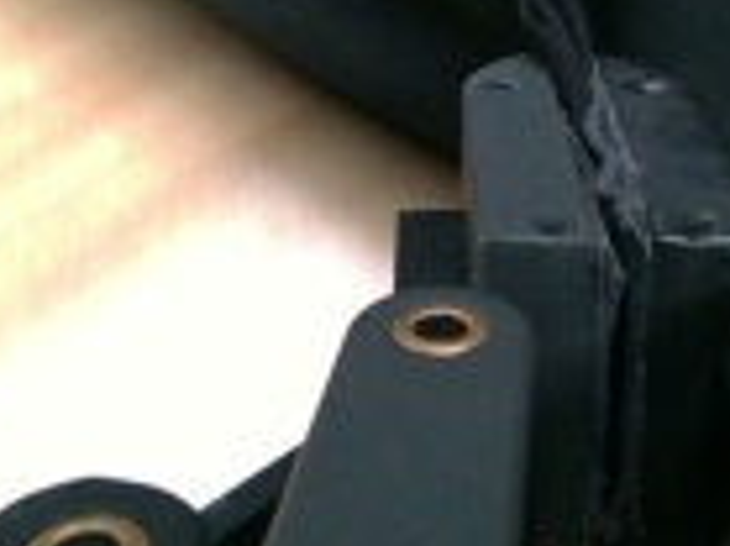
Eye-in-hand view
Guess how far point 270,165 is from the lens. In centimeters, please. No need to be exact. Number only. 14
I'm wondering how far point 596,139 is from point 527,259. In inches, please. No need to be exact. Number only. 1
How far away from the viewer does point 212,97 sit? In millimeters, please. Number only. 148
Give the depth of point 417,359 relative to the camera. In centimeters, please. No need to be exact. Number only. 7
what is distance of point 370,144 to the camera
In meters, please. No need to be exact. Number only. 0.15
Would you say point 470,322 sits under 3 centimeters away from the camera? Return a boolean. false
